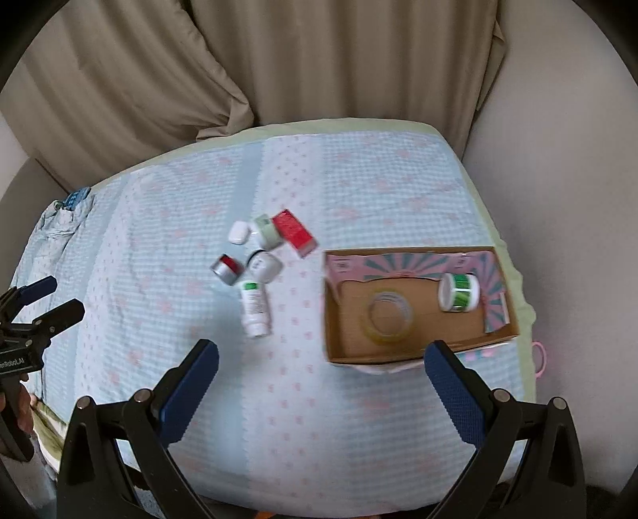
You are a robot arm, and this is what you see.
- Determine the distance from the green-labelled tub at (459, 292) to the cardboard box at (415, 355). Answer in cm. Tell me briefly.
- Just about 13.9 cm.
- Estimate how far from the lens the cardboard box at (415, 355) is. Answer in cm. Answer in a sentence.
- I'd say 29.9 cm.
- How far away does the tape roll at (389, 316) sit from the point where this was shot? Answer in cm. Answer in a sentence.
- That's 41.1 cm.
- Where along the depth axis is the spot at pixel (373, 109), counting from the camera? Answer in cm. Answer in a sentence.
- The depth is 73.9 cm.
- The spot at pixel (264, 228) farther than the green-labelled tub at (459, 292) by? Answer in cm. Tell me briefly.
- About 10.1 cm further away.
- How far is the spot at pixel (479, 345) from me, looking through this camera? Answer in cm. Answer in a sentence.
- Its depth is about 28.8 cm.
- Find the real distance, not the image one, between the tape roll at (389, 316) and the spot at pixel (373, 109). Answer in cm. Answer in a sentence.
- The distance is about 75.7 cm.
